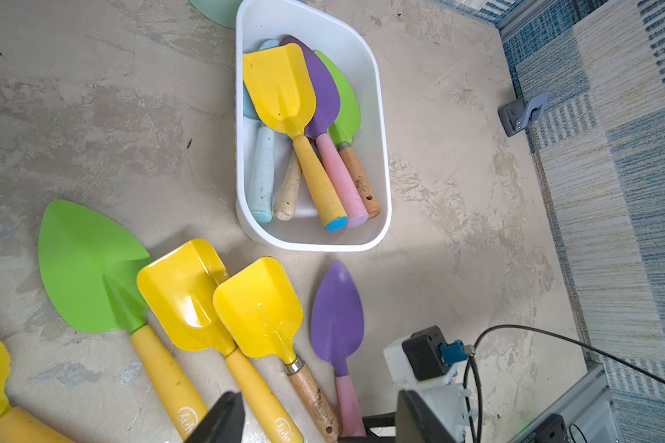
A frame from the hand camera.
[request] Which way and how far, horizontally and vertically, to line the fingers up with the storage box seen at (384, 175)? (in millimeters) Reply in plain English.
[reply] 69 millimeters to the right and 13 millimeters up, then it's aligned.
[request] Is the green shovel seen at (88, 265) to the gripper's left or to its right? Tell me briefly.
[reply] I'd say left.
[request] What forward distance along the approach axis separates the fingertips from the purple shovel seen at (338, 318)? (in millimeters) Tell me briefly.
[reply] 189 millimeters more.
[request] Would the gripper have to move left or right to meet the purple shovel seen at (338, 318)? Tell me briefly.
[reply] Right.
